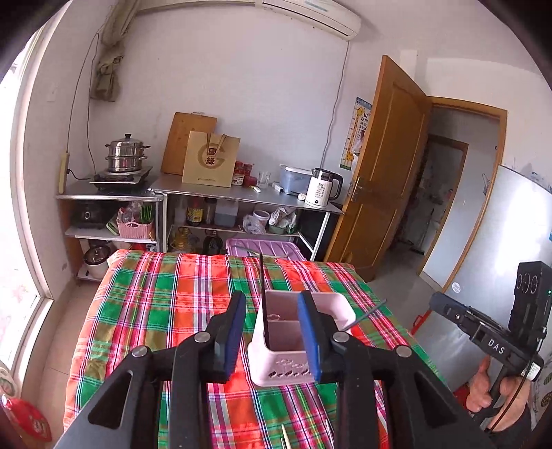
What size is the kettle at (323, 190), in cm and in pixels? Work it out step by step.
Real span ≈ 24.0 cm
Edge pixels: (320, 207), (328, 170)
Span in the image = √((328 − 320)² + (207 − 170)²) = 38 px
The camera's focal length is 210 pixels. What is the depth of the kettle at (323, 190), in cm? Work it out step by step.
Depth = focal length × real span ÷ span in the image = 210 × 24.0 ÷ 38 = 132.6 cm
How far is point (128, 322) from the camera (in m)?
0.323
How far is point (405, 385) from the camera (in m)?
0.049
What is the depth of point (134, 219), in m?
1.005
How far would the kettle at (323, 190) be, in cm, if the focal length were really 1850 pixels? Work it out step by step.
Depth = focal length × real span ÷ span in the image = 1850 × 24.0 ÷ 38 = 1168.4 cm
